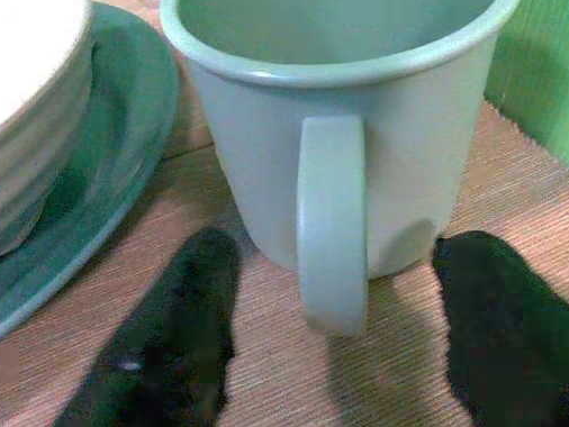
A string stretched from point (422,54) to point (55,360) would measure 12.9 cm.
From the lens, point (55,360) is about 13.7 cm away.
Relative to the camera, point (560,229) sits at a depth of 14.2 cm.
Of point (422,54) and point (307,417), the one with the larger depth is point (307,417).
